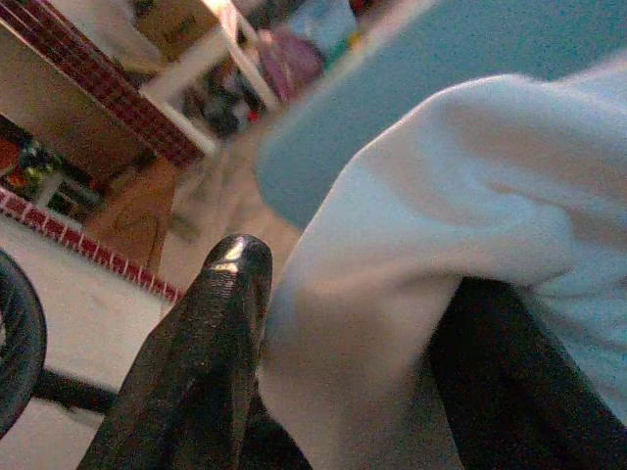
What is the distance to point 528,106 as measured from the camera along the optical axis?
6.7cm

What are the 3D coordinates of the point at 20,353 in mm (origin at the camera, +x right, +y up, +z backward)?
(-308, -122, -398)

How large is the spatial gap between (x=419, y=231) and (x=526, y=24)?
27.5 centimetres

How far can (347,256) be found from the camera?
0.08 metres

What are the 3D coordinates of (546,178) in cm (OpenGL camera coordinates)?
(4.1, 1.0, -7.0)

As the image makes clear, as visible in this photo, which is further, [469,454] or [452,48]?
[452,48]

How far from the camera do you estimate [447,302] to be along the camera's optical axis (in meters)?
0.07

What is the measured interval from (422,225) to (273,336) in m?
0.04

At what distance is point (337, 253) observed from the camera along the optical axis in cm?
7.8

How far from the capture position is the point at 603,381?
0.07 m

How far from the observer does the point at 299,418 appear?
0.09 m

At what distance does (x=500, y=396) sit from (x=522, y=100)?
0.05 metres

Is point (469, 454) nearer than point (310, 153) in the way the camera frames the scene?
Yes

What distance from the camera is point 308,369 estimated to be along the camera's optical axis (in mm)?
82

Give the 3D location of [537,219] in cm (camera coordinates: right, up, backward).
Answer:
(3.8, 0.3, -6.7)

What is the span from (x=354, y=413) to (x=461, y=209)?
0.150 ft

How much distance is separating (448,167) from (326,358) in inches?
1.74

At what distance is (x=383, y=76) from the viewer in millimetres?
276

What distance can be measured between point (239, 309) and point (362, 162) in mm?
40

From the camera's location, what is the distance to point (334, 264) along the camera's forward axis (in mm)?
78
